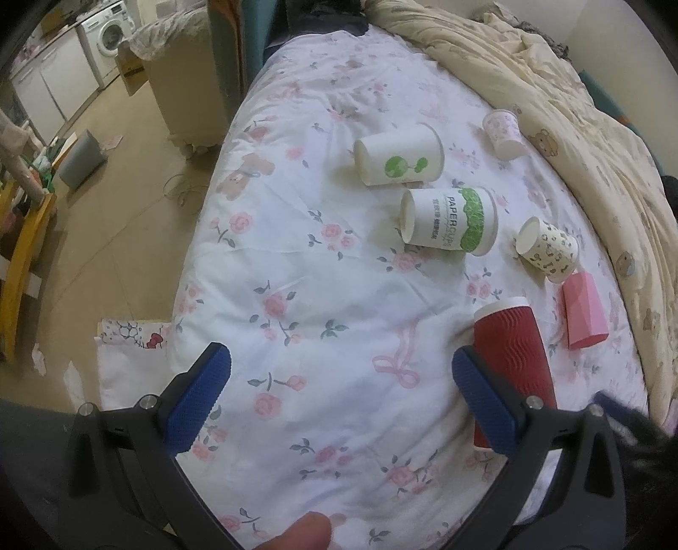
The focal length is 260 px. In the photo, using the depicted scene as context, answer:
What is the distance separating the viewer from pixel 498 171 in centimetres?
34.0

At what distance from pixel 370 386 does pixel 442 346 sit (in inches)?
3.14

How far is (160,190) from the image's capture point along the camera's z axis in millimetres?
779

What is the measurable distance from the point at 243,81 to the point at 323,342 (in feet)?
1.413

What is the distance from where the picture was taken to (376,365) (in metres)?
0.208

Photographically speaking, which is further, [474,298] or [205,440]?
[474,298]

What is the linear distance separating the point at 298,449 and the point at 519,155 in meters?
0.501

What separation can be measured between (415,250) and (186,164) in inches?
37.88

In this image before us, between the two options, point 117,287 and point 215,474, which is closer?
point 215,474

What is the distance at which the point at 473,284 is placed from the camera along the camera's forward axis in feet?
0.828

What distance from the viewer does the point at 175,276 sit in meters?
0.691

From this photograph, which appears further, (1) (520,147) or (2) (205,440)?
(1) (520,147)

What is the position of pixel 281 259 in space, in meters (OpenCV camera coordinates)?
(-0.052, -0.011, 0.224)

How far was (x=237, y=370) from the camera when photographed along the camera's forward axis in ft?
0.585

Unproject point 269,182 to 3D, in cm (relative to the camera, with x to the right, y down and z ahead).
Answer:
(-7.0, -8.7, 24.0)

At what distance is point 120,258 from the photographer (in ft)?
2.227

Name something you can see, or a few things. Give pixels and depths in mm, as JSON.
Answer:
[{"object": "red cup", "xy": [515, 368], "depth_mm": 168}]

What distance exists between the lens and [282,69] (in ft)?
1.041
